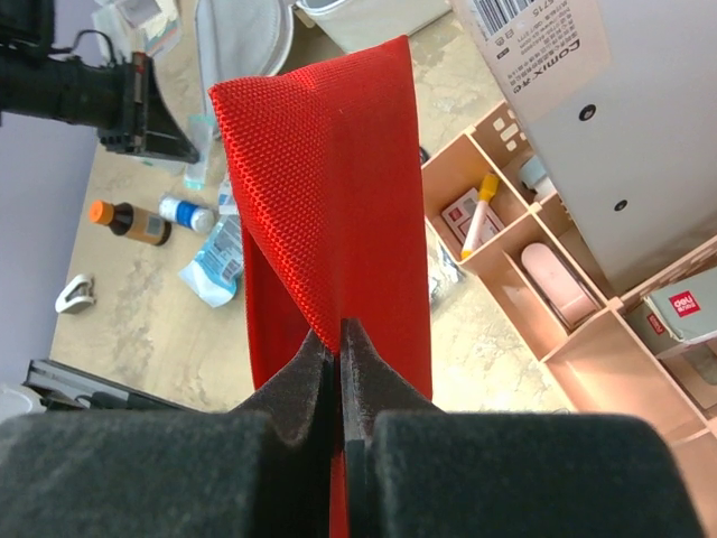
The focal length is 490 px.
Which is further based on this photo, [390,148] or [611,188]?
[611,188]

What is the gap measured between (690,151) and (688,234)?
0.091 meters

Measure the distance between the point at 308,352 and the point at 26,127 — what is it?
0.836 m

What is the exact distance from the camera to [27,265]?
2.453 ft

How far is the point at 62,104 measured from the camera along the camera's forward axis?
442 millimetres

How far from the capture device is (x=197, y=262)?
23.56 inches

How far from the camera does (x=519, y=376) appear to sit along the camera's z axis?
399 mm

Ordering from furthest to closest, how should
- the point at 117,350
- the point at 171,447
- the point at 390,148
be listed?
1. the point at 117,350
2. the point at 390,148
3. the point at 171,447

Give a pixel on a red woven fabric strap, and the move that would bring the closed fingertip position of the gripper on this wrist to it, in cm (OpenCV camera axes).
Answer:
(329, 168), offset (0.0, -4.1, -3.5)

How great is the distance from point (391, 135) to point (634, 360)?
0.949ft

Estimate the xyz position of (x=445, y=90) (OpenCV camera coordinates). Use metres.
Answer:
(0.085, -0.176, 0.485)

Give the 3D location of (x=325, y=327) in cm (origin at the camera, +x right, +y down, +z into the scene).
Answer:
(-0.8, 1.4, 11.2)

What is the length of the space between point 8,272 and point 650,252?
835mm

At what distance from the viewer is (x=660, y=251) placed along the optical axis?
334mm

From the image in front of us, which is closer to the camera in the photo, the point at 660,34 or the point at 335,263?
the point at 335,263

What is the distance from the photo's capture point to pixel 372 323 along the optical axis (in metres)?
0.147

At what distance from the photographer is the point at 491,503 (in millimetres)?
31

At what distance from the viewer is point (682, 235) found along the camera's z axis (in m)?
0.326
